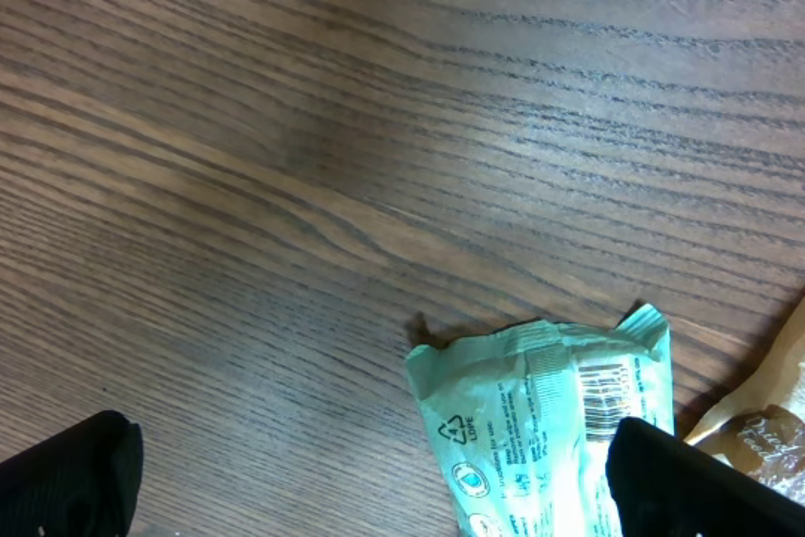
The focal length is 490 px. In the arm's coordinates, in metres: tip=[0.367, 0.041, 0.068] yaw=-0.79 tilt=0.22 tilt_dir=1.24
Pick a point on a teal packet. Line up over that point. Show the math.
Teal packet: pixel (528, 393)
Spot straight below the gripper: (383, 312)
Gap right in the picture ≈ 0.046 m
Gap up in the picture ≈ -0.016 m
Picture right, in the arm's axes = (cos(yaw), sin(yaw)) = (cos(-0.79), sin(-0.79)) = (0.704, -0.710)
Picture up, in the arm's axes = (-sin(yaw), cos(yaw)) = (0.710, 0.704)
Move = gap right * picture right + gap up * picture up = 0.046 * (0.704, -0.710) + (-0.016) * (0.710, 0.704) = (0.021, -0.044) m
New position = tip + move = (0.367, 0.041) + (0.021, -0.044) = (0.388, -0.003) m
Distance to move = sqrt(0.021^2 + (-0.044)^2) = 0.049 m
Lined up already (within 0.02 m)? 0.049 >= 0.02, so no
